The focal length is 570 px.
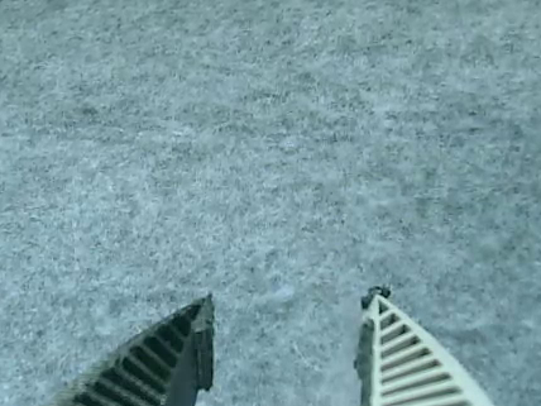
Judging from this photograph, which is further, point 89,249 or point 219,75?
point 219,75

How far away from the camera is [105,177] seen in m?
0.203

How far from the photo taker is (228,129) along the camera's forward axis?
8.01 inches

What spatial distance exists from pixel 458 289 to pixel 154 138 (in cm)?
11.4

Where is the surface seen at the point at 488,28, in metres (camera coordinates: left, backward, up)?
(-0.074, -0.204, 0.060)

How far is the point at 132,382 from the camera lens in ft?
0.310

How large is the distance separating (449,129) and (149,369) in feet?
0.428

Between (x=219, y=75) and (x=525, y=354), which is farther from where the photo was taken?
(x=219, y=75)

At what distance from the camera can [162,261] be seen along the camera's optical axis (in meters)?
0.184

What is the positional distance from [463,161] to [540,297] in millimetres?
47

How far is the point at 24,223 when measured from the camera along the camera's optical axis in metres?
0.199

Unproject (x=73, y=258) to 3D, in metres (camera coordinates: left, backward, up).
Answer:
(0.067, -0.190, -0.019)

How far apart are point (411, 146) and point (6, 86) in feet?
0.532

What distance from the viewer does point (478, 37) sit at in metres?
0.203

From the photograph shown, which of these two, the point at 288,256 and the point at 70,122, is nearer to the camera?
the point at 288,256

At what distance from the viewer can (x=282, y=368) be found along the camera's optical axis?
0.163 meters

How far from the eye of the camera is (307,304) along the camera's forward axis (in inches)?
6.69

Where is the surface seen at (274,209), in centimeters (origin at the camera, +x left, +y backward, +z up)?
(-0.1, -18.6, -0.2)

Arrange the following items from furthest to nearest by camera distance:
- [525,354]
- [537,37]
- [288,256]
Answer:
[537,37], [288,256], [525,354]

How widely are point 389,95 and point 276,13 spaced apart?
2.33 inches

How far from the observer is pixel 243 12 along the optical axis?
0.228 m

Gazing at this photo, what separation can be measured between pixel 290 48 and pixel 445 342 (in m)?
0.118

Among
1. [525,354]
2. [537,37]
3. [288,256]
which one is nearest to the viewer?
[525,354]
